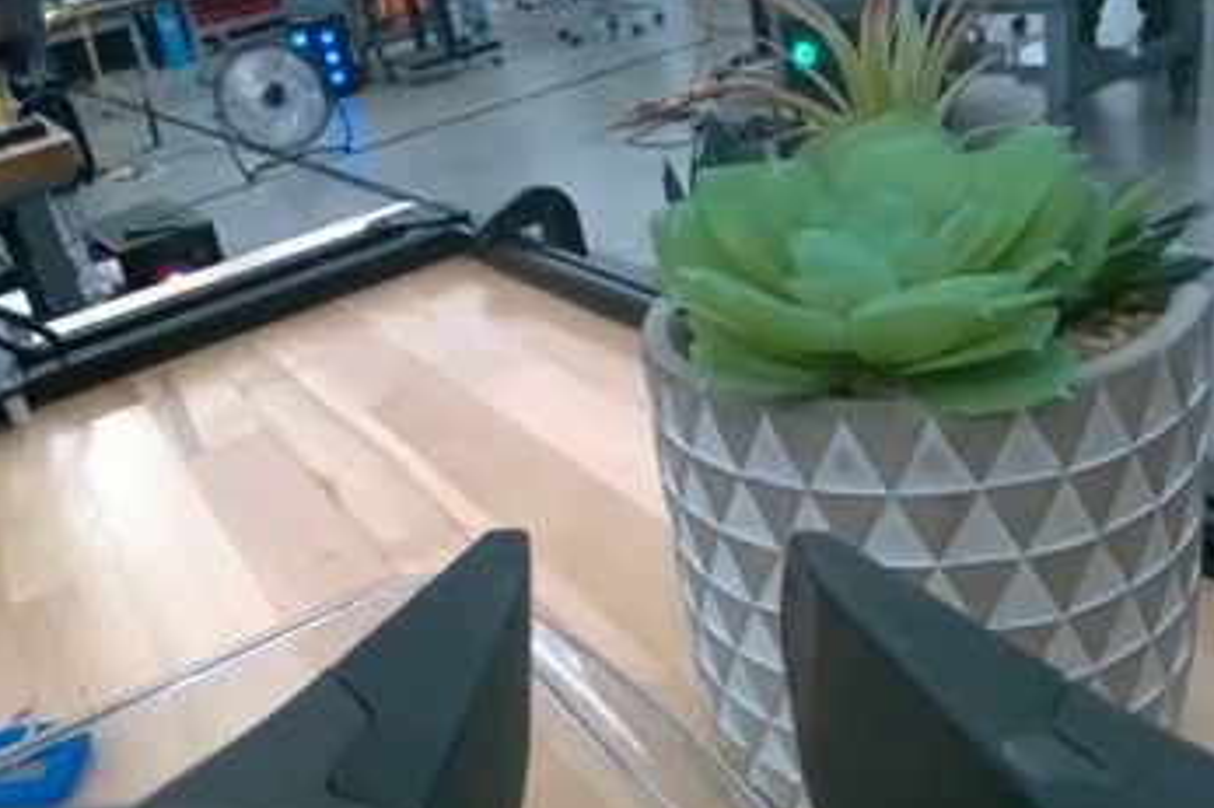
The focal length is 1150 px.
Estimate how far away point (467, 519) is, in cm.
47.4
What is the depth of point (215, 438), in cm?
61.1
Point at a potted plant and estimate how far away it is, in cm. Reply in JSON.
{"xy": [925, 330], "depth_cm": 21.1}
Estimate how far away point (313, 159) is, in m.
3.807
